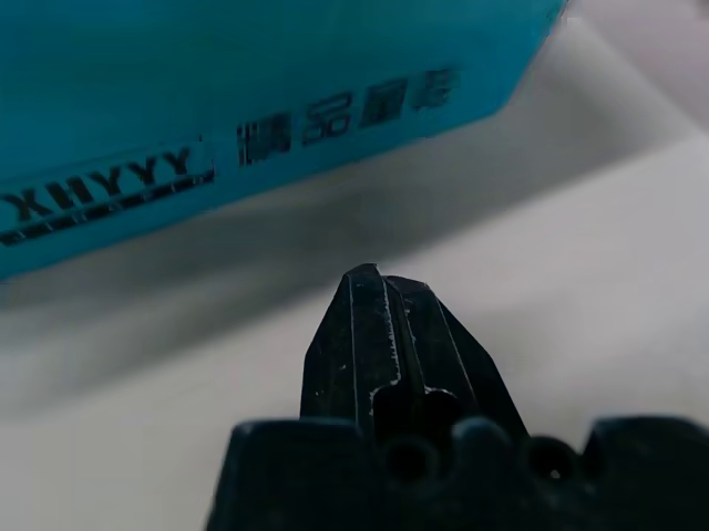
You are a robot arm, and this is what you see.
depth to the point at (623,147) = 18 cm
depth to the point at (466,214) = 16 cm
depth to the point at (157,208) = 13 cm
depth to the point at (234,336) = 13 cm
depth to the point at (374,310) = 8 cm
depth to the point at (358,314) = 8 cm
